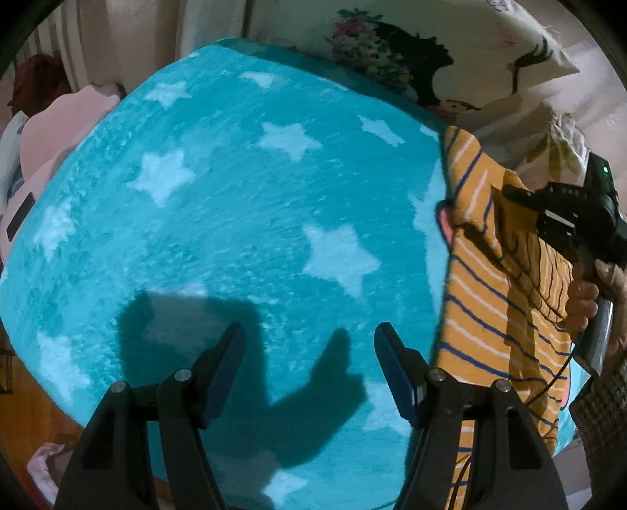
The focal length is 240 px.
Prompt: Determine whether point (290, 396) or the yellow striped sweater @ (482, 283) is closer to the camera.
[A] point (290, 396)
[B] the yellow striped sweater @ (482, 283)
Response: [A] point (290, 396)

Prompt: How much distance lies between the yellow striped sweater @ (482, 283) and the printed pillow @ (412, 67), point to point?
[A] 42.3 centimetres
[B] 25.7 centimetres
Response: [B] 25.7 centimetres

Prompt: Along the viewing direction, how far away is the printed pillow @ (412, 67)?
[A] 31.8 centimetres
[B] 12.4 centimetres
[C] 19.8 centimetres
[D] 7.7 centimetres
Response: [C] 19.8 centimetres

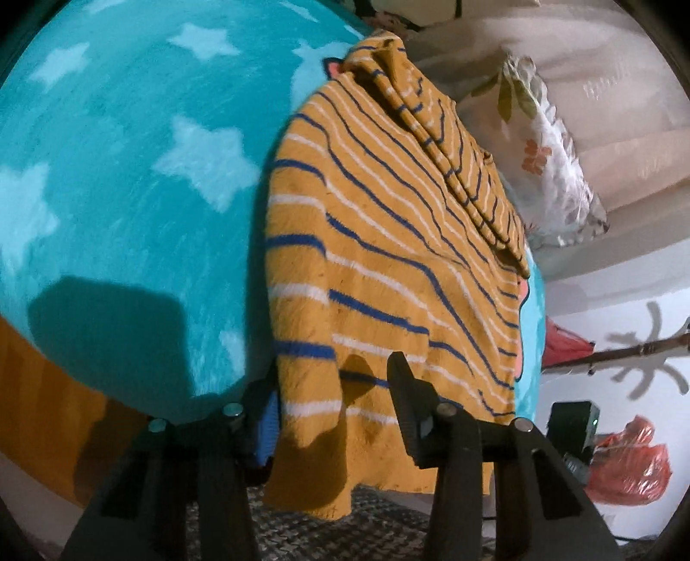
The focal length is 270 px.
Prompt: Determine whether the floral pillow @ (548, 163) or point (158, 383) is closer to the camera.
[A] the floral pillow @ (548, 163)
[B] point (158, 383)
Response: [B] point (158, 383)

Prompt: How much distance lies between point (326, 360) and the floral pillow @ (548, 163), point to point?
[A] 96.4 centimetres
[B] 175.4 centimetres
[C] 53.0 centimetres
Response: [C] 53.0 centimetres

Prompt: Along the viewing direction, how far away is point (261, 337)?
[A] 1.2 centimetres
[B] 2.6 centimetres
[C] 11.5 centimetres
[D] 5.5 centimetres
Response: [C] 11.5 centimetres

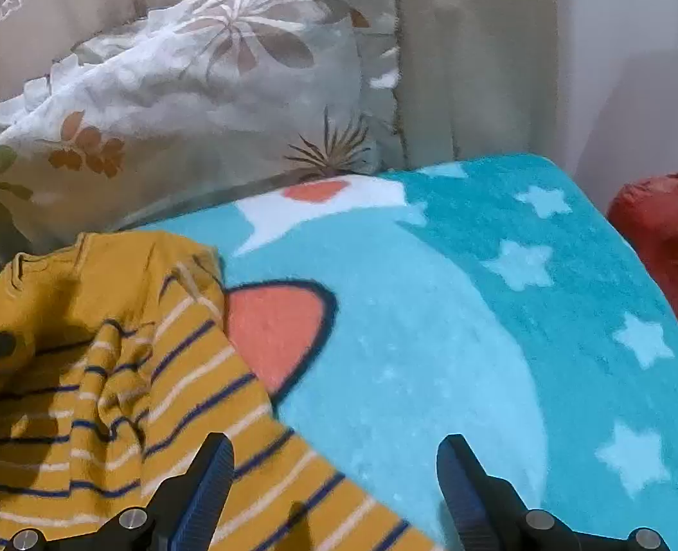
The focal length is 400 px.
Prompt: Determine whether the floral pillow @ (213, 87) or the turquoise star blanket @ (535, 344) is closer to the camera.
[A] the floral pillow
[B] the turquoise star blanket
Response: [B] the turquoise star blanket

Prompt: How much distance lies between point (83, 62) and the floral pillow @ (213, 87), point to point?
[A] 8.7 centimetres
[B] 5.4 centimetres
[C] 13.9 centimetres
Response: [C] 13.9 centimetres

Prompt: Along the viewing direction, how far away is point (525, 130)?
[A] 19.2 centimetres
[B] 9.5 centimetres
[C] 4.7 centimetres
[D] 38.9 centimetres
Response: [D] 38.9 centimetres

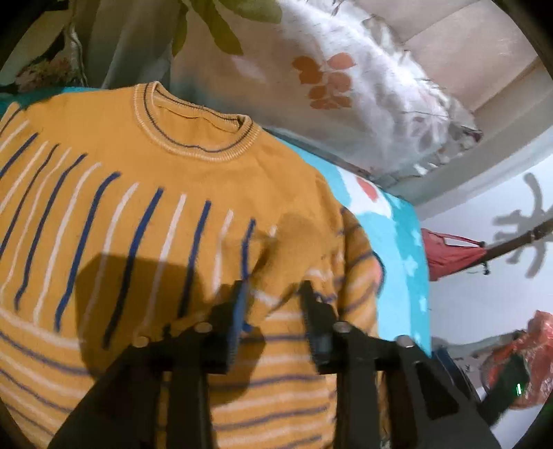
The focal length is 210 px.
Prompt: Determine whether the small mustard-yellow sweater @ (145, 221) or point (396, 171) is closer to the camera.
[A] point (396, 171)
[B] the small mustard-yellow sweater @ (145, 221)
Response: [B] the small mustard-yellow sweater @ (145, 221)

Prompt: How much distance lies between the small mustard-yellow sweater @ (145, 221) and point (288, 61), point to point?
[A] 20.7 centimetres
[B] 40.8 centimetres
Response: [A] 20.7 centimetres

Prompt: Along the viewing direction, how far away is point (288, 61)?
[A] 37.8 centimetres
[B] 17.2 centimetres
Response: [B] 17.2 centimetres

